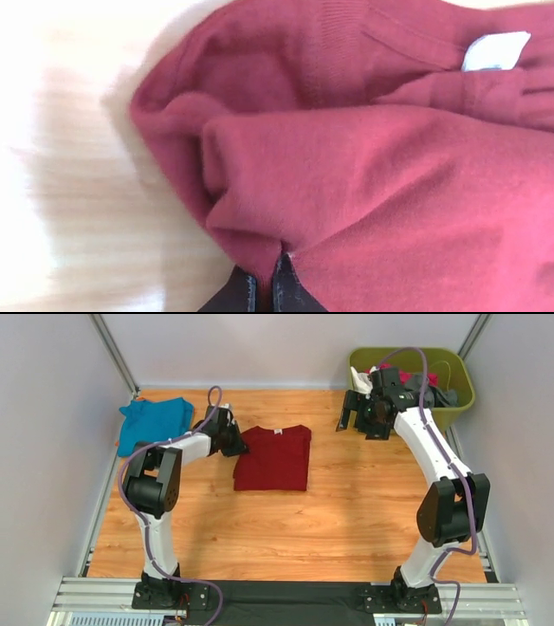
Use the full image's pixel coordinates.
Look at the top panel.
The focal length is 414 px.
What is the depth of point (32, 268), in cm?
12.6
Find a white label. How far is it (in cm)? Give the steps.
Position in the image: (495, 51)
Edges: (495, 34), (496, 69)
Size in pixels = √((496 − 495)² + (69 − 34)²) = 35 px
Actual size ≈ 1.4 cm
Distance = focal length × actual size / size in pixels = 414 × 1.4 / 35 = 16.6 cm
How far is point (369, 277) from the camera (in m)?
0.163
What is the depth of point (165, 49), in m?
0.126
